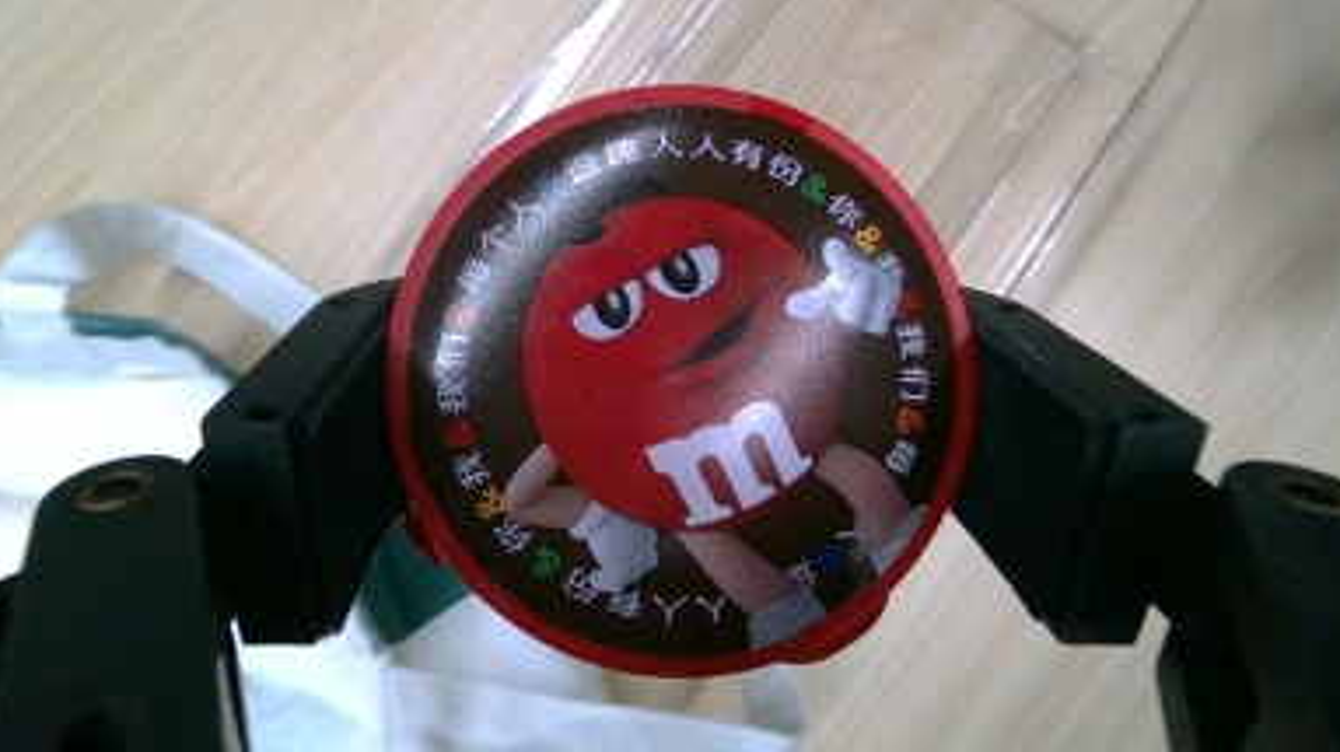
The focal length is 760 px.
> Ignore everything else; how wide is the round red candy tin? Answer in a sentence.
It's about 0.067 m across.
